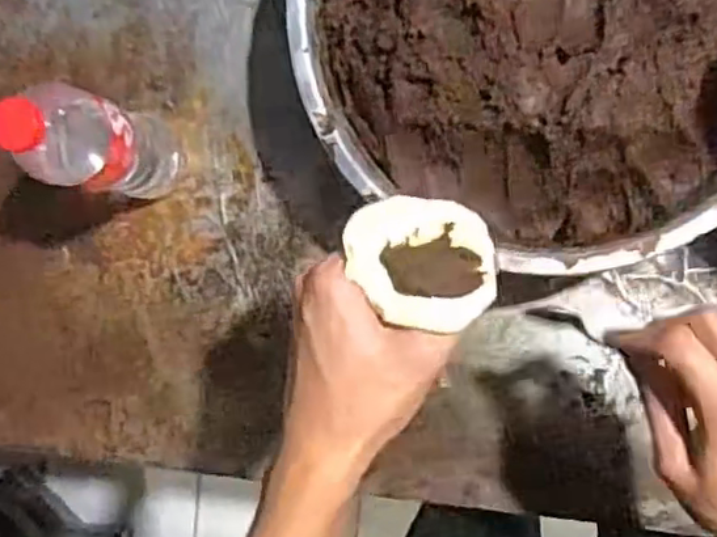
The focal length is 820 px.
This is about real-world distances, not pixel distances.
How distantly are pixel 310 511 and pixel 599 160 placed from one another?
32.6cm

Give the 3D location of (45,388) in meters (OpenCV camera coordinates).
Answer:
(-0.289, 0.111, 0.741)

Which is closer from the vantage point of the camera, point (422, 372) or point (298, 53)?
point (422, 372)

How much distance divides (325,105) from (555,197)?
0.578ft

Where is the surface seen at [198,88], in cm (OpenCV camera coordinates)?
(-13.6, -15.1, 71.0)

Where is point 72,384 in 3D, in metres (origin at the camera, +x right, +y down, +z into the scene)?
(-0.261, 0.107, 0.734)

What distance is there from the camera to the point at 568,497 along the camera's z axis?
2.221ft

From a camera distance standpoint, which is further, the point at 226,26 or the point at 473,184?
the point at 226,26

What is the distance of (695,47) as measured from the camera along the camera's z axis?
54.5 centimetres

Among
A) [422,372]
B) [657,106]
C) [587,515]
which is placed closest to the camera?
[422,372]

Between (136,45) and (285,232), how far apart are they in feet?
0.676

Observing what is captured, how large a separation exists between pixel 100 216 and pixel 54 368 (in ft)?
0.482

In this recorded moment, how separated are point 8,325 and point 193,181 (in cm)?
22.7

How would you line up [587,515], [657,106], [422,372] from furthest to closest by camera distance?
[587,515] → [657,106] → [422,372]

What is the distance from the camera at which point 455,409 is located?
682 mm

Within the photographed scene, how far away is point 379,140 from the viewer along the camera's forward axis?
601 millimetres

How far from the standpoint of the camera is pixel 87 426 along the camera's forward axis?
0.722 meters

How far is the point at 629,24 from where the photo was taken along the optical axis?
0.549m

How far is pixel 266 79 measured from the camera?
0.704 meters

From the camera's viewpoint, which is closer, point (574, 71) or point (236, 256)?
point (574, 71)

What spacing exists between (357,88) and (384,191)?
0.254ft

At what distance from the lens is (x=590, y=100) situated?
547 mm

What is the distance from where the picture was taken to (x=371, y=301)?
1.297ft
